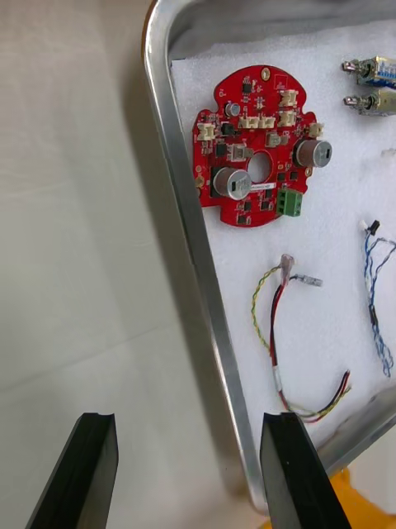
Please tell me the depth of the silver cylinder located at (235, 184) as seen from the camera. 17.6cm
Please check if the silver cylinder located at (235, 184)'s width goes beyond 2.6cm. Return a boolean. false
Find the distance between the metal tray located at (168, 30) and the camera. 15.1cm
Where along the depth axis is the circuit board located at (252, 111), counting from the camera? 19.0cm
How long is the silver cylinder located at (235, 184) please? 2.2cm
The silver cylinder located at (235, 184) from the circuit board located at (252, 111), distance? 5.0cm
